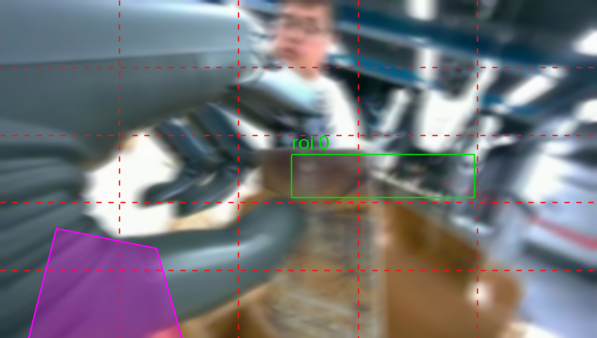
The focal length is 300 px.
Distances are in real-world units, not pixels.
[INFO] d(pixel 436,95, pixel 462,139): 0.32 m
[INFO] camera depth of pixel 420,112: 1.82 m
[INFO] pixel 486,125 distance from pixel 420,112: 0.37 m
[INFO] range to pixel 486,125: 1.73 m
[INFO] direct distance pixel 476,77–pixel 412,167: 0.64 m
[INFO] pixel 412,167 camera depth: 1.96 m
